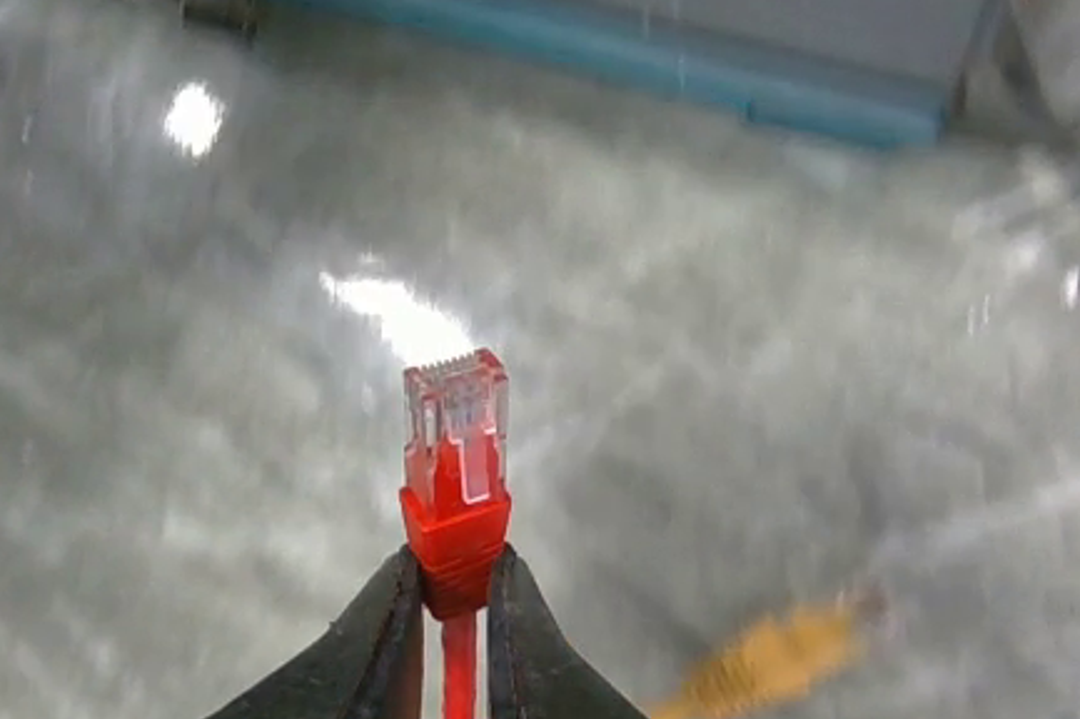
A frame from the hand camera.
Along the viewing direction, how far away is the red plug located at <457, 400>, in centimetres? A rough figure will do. 12cm.
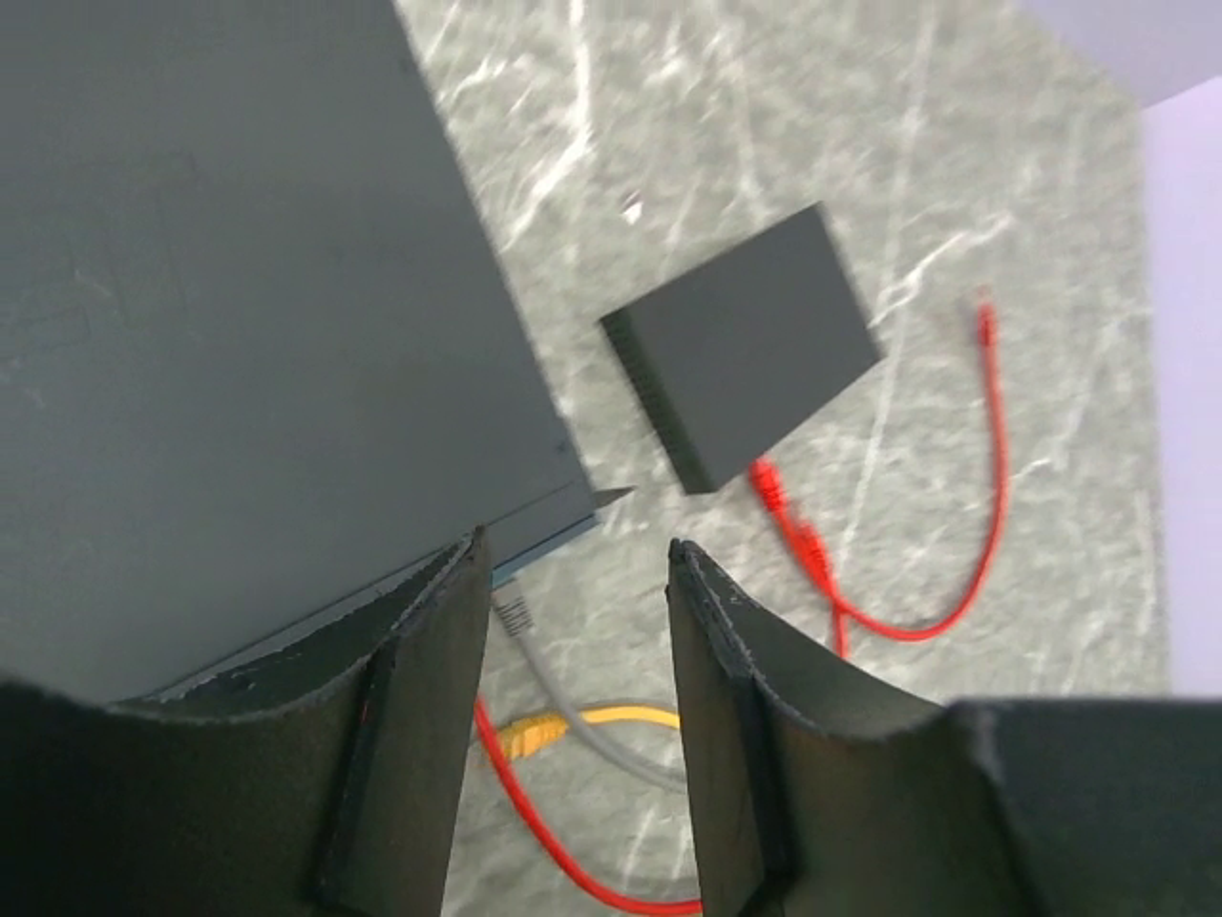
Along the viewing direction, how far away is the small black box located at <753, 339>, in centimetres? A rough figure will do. 39cm.
